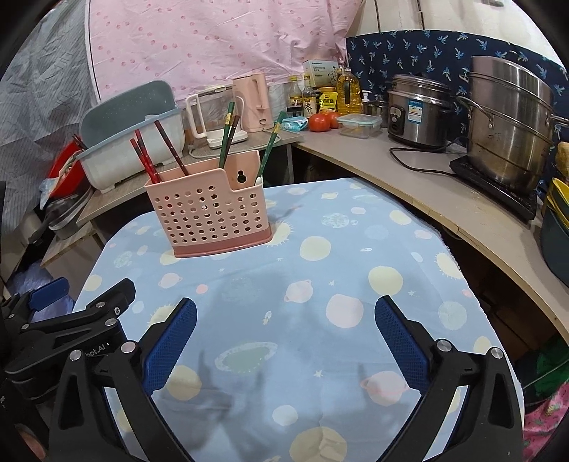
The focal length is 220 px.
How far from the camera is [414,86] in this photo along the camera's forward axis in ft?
1.622

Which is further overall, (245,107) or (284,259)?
(245,107)

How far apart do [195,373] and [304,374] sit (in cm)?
12.7

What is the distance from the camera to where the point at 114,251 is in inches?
15.90

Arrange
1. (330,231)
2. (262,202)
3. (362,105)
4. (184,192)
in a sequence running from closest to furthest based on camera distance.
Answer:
(184,192) → (262,202) → (330,231) → (362,105)

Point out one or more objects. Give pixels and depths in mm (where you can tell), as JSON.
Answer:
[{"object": "curved counter", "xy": [445, 199], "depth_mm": 379}, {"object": "pink perforated utensil holder", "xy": [210, 217], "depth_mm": 329}, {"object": "tall steel pot", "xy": [509, 124]}, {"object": "rice cooker", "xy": [416, 110], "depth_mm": 531}]

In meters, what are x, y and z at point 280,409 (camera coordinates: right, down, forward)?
(-0.006, 0.172, 0.173)

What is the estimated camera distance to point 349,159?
557 mm

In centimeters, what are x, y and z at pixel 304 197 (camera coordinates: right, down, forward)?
(4.2, -9.3, 48.5)

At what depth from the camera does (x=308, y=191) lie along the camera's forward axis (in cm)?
51.3

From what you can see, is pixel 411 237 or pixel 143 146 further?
pixel 411 237

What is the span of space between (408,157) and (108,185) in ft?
3.208

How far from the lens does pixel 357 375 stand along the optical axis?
0.193 m

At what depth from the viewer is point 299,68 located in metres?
0.913

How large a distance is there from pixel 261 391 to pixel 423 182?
521mm

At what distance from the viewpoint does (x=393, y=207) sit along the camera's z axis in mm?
426

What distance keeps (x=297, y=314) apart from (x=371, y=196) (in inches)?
13.01

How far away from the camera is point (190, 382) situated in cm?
19.8
